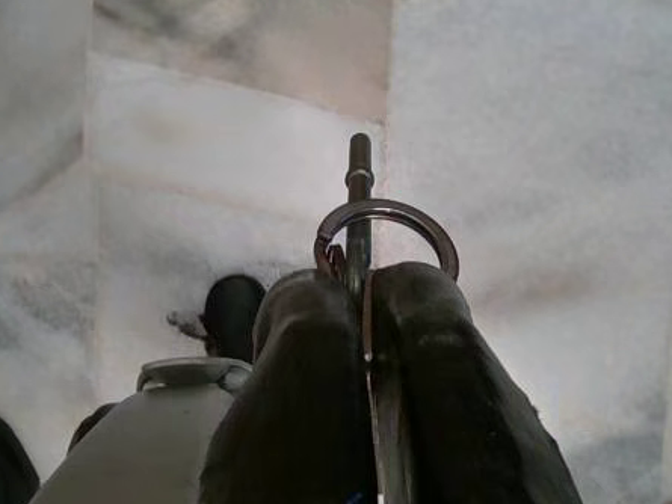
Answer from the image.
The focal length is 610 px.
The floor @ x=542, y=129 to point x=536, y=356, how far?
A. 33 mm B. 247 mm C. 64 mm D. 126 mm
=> B
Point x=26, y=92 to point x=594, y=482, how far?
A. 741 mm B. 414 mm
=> A
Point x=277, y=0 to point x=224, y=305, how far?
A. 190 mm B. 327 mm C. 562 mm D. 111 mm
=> B
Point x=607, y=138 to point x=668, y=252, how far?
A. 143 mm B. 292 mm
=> A
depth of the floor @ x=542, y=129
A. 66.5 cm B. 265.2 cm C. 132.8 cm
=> A
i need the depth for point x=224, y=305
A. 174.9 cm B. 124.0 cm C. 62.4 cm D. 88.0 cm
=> C
